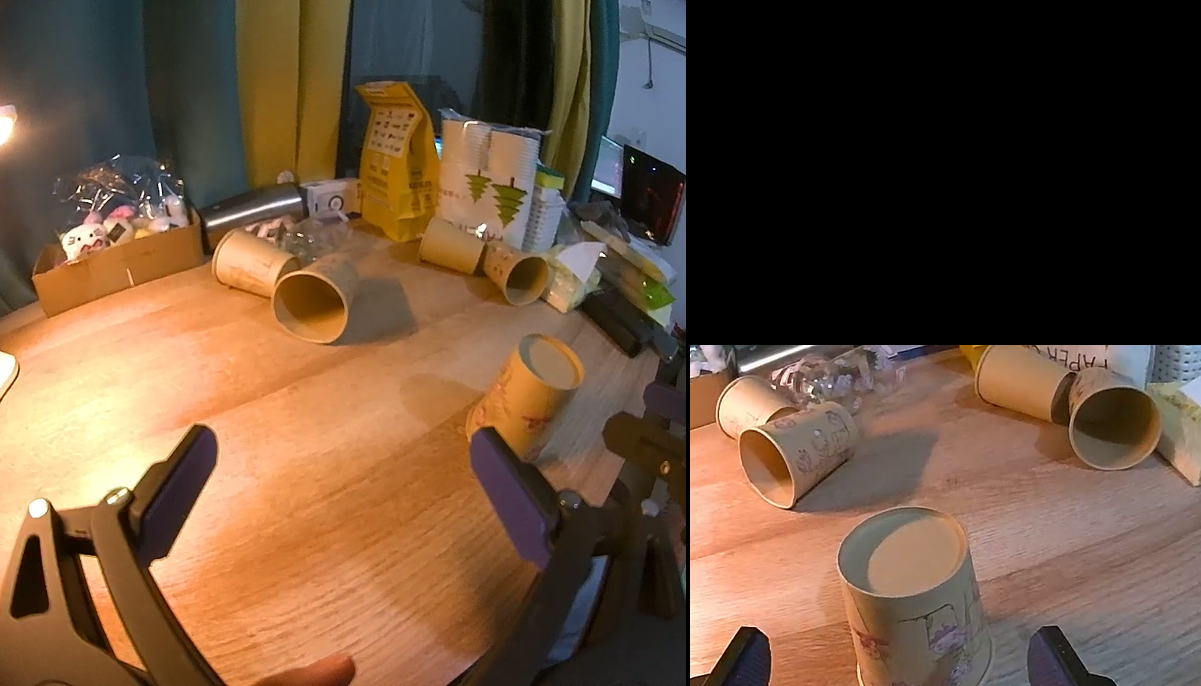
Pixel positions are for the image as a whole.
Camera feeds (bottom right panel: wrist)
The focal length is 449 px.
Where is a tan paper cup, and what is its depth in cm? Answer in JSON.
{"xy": [917, 610], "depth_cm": 16.5}
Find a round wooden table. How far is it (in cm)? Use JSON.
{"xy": [1124, 567], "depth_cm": 25.3}
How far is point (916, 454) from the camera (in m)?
0.39
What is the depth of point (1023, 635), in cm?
23.1
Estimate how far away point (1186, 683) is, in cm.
18.4
